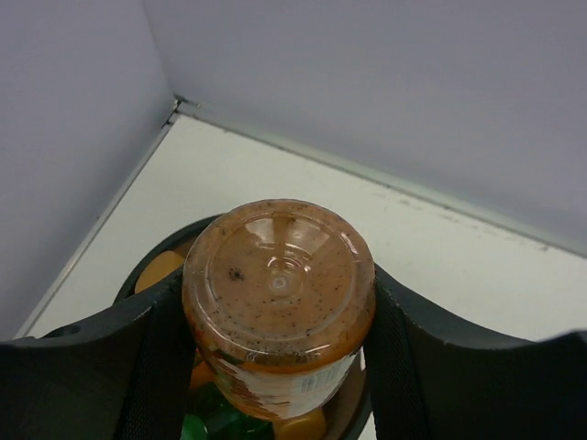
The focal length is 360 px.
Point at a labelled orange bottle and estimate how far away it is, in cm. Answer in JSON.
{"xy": [280, 272], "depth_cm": 11.9}
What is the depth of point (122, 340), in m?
0.077
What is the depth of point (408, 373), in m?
0.078
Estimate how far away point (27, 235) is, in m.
0.460
